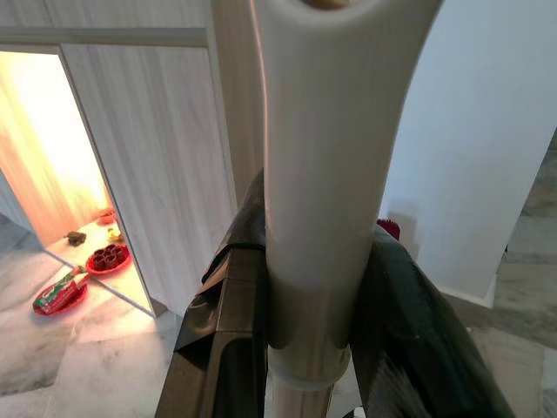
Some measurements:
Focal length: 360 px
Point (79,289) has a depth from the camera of 113 centimetres.
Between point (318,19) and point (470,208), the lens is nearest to point (318,19).
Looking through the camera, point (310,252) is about 6 centimetres away.
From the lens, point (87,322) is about 105 centimetres away.
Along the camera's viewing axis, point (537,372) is 86 centimetres out.
